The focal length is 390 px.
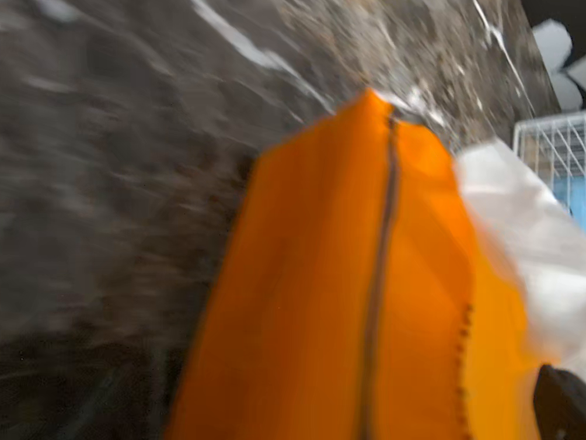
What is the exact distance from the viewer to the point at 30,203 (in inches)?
4.70

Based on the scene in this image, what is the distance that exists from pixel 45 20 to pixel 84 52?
0.47 inches

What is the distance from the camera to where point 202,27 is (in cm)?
14.8

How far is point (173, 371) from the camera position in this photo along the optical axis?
14.6 centimetres

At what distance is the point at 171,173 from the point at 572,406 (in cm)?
12.9

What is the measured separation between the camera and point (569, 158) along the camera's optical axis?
12.07 inches

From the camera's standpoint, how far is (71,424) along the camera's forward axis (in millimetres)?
85

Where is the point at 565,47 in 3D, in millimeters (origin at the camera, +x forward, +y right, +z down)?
(416, 331, -195)

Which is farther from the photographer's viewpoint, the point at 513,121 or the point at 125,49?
the point at 513,121

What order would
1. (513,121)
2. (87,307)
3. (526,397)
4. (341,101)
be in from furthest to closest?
(513,121), (341,101), (87,307), (526,397)

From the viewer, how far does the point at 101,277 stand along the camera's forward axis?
13.1 centimetres

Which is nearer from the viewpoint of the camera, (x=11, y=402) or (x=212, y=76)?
(x=11, y=402)

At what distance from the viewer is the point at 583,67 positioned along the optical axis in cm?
42.7

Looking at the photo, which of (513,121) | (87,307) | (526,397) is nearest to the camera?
(526,397)

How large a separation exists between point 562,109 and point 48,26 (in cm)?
58.3

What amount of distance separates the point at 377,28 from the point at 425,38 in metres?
0.055

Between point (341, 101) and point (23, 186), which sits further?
point (341, 101)

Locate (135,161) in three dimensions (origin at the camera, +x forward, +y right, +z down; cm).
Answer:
(13.6, -5.0, -1.9)

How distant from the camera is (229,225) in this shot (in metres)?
0.157

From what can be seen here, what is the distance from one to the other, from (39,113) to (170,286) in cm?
6.3

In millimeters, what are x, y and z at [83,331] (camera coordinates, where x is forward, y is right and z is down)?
(129, -59, 29)

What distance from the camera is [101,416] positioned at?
0.298 feet
